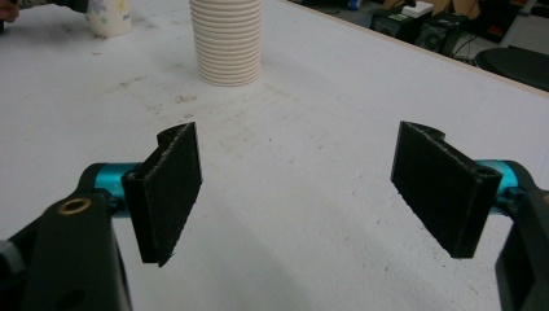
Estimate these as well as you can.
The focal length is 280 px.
Q: Pick the nearer of the point at (380, 214) and the point at (329, 277).
A: the point at (329, 277)
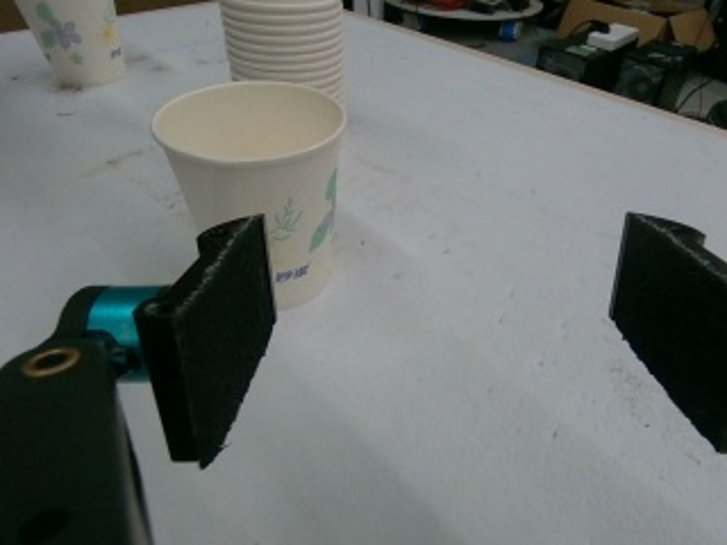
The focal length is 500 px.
Q: Pick the nearer of the point at (725, 225) and the point at (82, 28).
A: the point at (725, 225)
